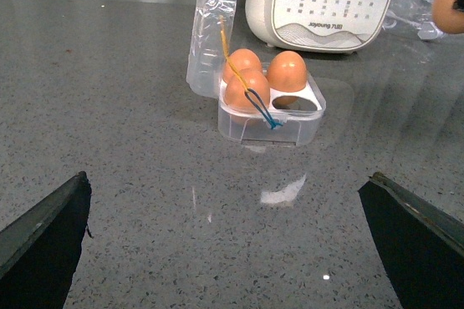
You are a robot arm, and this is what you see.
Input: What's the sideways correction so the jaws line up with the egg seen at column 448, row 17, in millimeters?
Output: right 182
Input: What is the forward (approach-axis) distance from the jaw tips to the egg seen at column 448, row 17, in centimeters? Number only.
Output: 17.4
